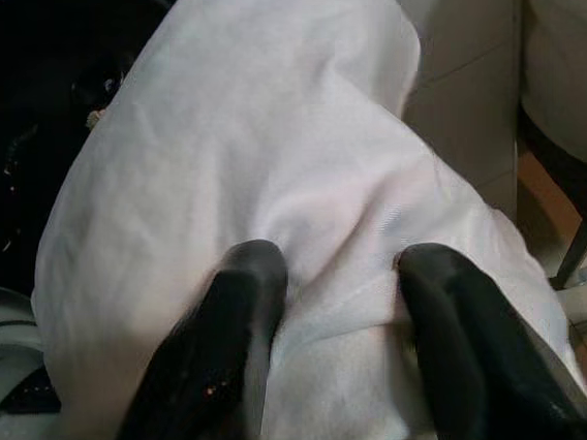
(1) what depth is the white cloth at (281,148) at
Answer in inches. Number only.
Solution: 4.9
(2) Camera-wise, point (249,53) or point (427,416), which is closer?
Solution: point (427,416)
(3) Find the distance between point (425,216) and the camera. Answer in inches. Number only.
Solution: 4.3
